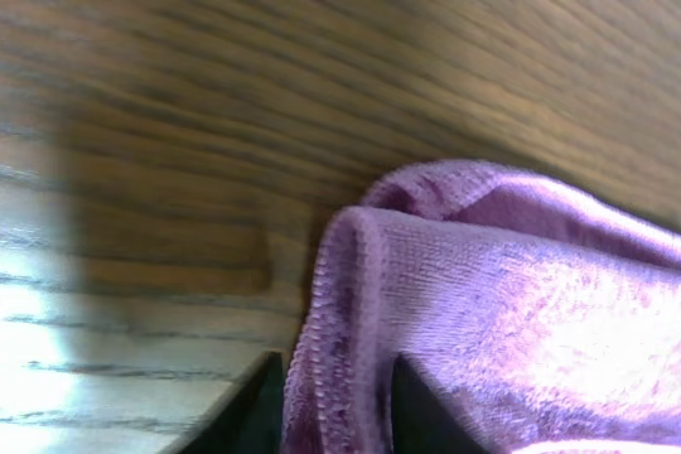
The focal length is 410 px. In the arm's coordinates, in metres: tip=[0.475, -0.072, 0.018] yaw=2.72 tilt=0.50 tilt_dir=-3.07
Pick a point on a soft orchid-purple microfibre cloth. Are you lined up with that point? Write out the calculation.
Soft orchid-purple microfibre cloth: pixel (550, 307)
Going straight down, the gripper lands at: (318, 358)
Error right in the image ~ 0.084 m
Error up in the image ~ -0.002 m
Image right, in the arm's axes = (cos(yaw), sin(yaw)) = (cos(2.72), sin(2.72)) = (-0.912, 0.409)
Image up, in the arm's axes = (-sin(yaw), cos(yaw)) = (-0.409, -0.912)
Move = error right * image right + error up * image up = 0.084 * (-0.912, 0.409) + (-0.002) * (-0.409, -0.912) = (-0.076, 0.036) m
Goal = tip + move = (0.475, -0.072) + (-0.076, 0.036) = (0.399, -0.036) m
Distance to move = sqrt((-0.076)**2 + 0.036**2) = 0.084 m
Lined up (within 0.02 m)? 0.084 >= 0.02, so no
